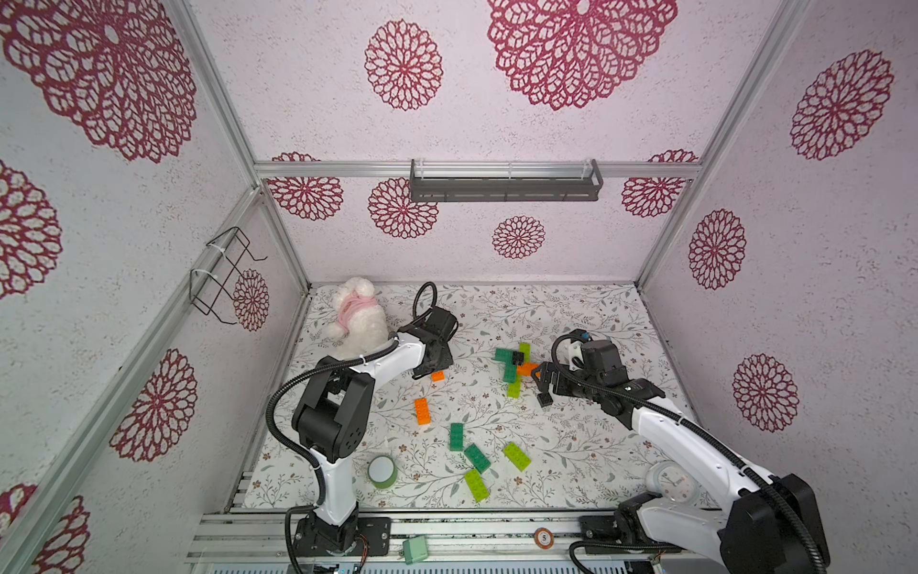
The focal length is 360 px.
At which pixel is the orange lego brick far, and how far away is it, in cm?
(525, 369), 97.7 cm
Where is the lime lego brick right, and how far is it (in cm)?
(525, 348), 103.5 cm
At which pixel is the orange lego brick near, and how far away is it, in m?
(421, 405), 0.937 m
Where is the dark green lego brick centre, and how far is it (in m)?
(505, 356), 1.011 m
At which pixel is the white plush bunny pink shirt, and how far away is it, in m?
(359, 326), 1.033 m
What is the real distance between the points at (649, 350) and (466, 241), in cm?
65.1
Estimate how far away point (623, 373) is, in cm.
65.3
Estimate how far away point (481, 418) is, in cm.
92.9
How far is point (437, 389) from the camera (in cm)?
98.5
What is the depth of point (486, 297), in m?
1.208
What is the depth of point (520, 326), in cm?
113.0
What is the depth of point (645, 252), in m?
1.197
